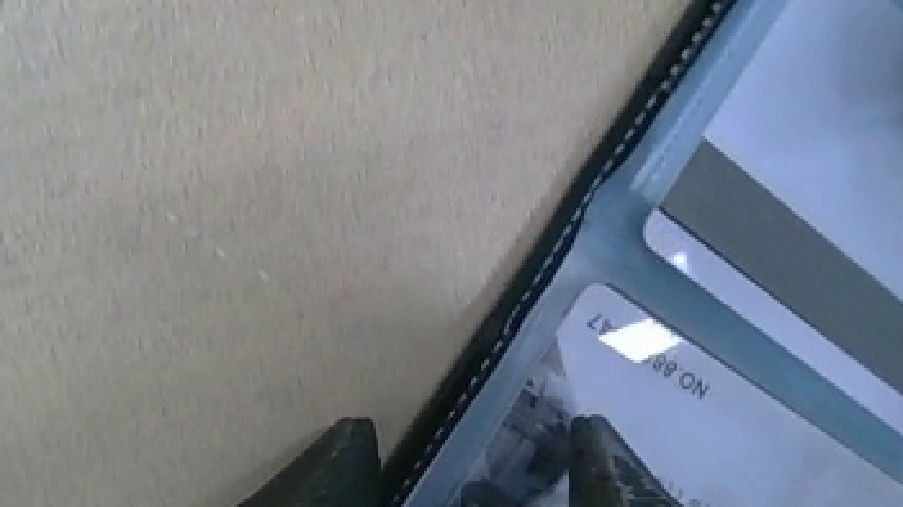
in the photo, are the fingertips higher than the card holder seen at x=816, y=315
no
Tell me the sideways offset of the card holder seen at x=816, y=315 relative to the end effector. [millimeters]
right by 56 mm
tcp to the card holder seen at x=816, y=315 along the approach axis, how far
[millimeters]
23 mm
